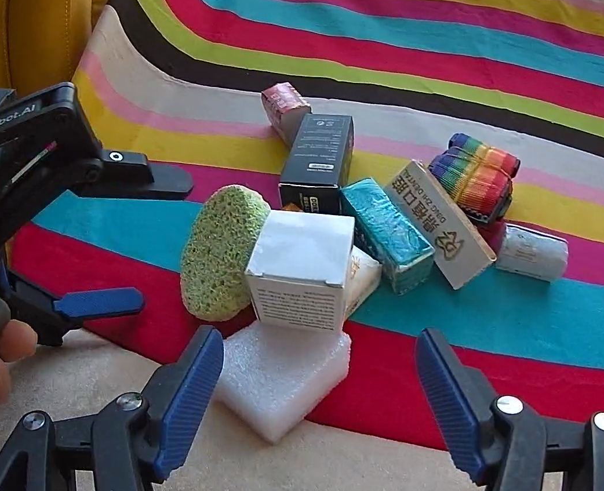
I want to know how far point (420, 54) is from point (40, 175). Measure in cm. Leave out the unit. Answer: 44.6
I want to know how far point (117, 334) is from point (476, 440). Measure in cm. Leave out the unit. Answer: 21.9
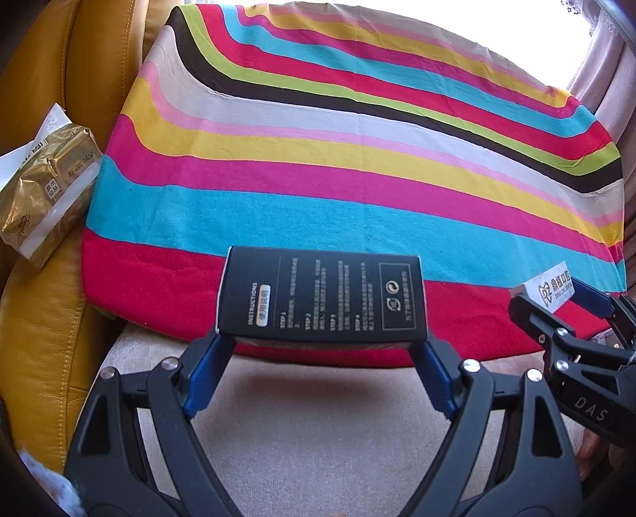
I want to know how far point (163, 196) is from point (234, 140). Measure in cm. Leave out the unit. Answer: 9.9
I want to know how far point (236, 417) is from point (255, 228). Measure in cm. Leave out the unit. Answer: 13.1
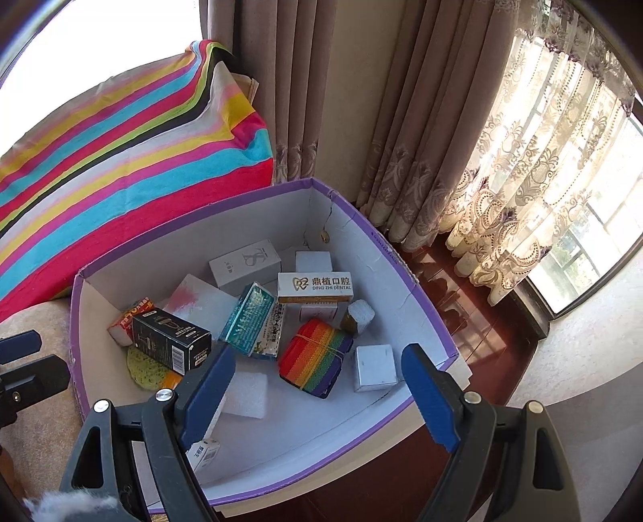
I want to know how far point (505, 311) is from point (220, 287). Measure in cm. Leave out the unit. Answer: 121.4
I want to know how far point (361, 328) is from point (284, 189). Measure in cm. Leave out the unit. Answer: 17.4
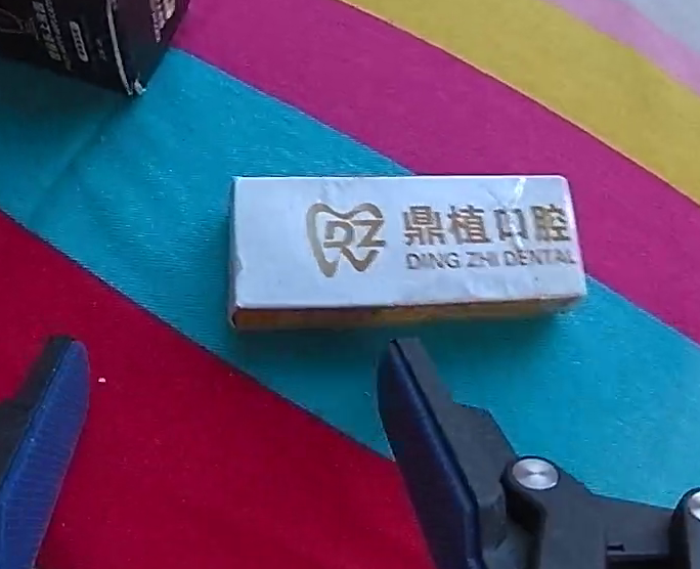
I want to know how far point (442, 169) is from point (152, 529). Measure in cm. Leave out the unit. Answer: 10.8
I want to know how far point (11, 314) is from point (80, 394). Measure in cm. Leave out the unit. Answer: 3.4
